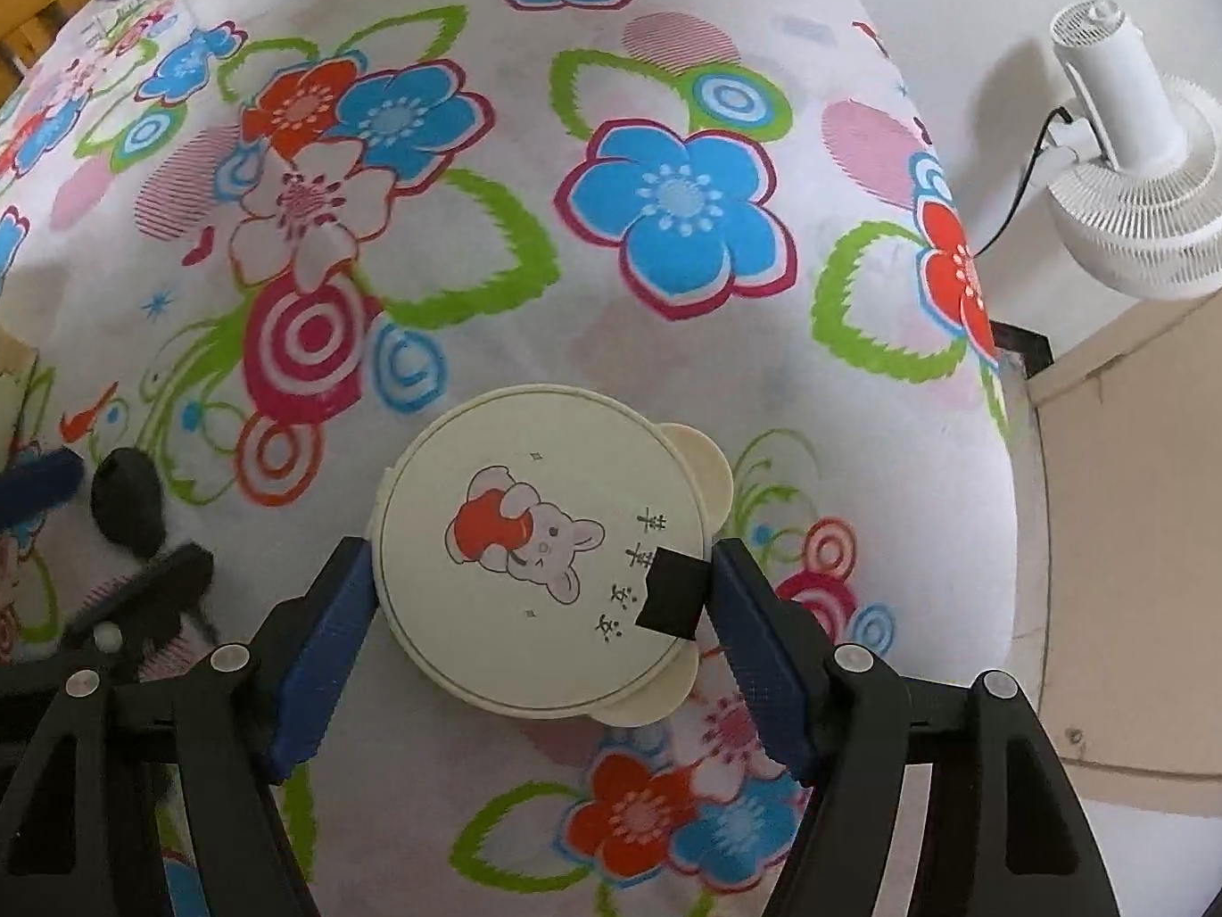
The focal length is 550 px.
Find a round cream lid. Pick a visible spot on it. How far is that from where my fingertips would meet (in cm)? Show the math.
Where the fingertips would meet: pixel (547, 556), depth ~ 12.9 cm
Round cream lid: pixel (524, 517), depth ~ 11.5 cm
Ahead = object depth - fingertip depth = 11.5 - 12.9 = -1.4 cm
Right of the fingertips ~ -0.5 cm
Down from the fingertips ~ -1.3 cm
Distance = sqrt(ahead**2 + right**2 + down**2) = sqrt((-1.4)**2 + (-0.5)**2 + (-1.3)**2) = 2.0 cm
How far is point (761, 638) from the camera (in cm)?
8.3
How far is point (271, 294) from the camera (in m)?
0.163
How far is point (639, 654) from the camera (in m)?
0.105
